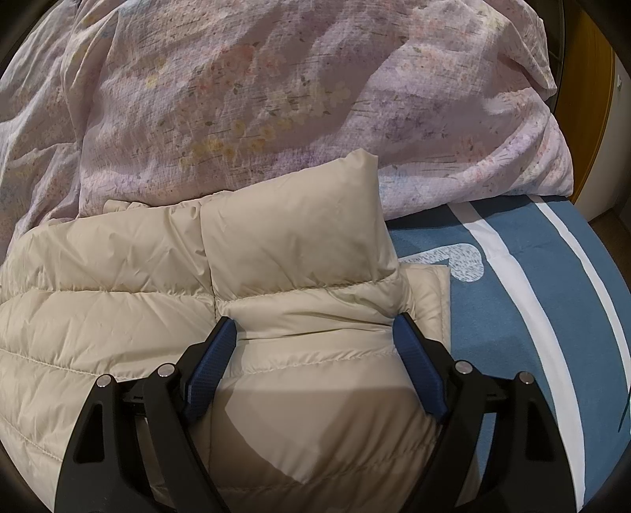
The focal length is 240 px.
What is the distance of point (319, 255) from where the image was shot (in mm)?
103

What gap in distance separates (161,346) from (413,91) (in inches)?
7.49

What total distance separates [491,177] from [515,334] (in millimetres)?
114

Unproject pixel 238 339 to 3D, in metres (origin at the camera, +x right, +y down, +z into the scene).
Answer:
(-0.039, 0.042, 0.114)

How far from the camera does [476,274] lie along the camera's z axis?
0.139 m

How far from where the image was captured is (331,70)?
0.103m

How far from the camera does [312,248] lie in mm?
102

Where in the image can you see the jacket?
(98,284)

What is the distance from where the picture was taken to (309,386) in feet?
0.297

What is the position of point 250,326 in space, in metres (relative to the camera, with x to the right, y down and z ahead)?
(-0.032, 0.035, 0.114)

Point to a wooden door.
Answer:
(592,118)

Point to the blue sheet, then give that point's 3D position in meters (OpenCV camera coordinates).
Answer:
[512,284], at (0.141, 0.020, 0.129)

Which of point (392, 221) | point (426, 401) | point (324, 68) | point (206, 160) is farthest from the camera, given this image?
point (392, 221)

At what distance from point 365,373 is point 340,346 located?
1.7 centimetres

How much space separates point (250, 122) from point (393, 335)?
138 mm

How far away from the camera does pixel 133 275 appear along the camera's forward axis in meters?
0.112

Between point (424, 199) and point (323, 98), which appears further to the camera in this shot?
point (424, 199)

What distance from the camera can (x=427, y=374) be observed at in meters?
0.072

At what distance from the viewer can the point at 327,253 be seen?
10.2 centimetres

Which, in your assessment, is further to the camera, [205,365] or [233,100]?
[233,100]
